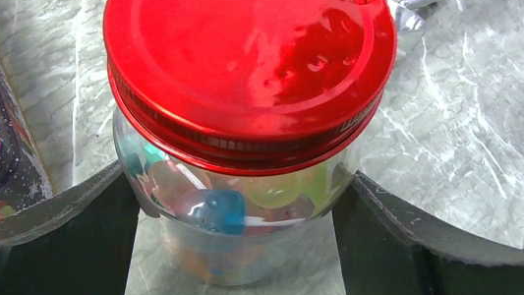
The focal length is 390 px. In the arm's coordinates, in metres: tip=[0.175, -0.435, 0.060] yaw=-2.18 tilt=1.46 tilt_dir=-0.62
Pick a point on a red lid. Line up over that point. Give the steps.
Red lid: pixel (251, 40)
Spot straight below the gripper: (239, 167)
Offset right in the image ≈ -0.005 m (as if seen from straight overhead; perspective puts the point's pixel right of the landing spot)
Offset up in the image ≈ -0.011 m (as if seen from straight overhead; perspective puts the point's pixel above the landing spot)
Image right, in the arm's axes = (cos(yaw), sin(yaw)) = (cos(-2.18), sin(-2.18)) = (-0.572, -0.820)
Image up, in the arm's axes = (-sin(yaw), cos(yaw)) = (0.820, -0.572)
Move = offset right · image right + offset up · image up = -0.005 · (-0.572, -0.820) + (-0.011) · (0.820, -0.572) = (-0.006, 0.010) m
New position = tip + move = (0.175, -0.435) + (-0.006, 0.010) = (0.169, -0.425) m
Length of the move = √((-0.006)² + 0.010²) = 0.012 m
Lined up before moving (within 0.02 m)? 0.012 < 0.02, so yes
